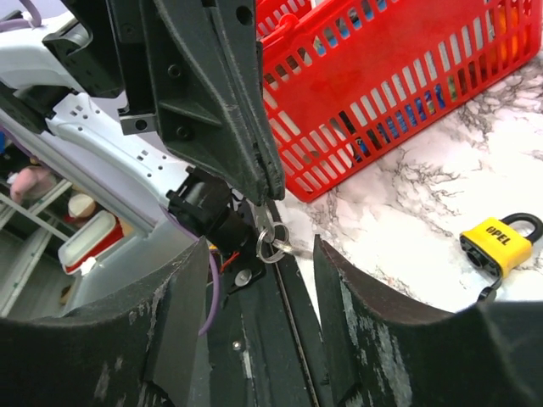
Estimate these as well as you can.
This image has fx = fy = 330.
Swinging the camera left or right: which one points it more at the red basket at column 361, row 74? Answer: right
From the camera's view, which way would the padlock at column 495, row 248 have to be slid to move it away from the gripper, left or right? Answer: right
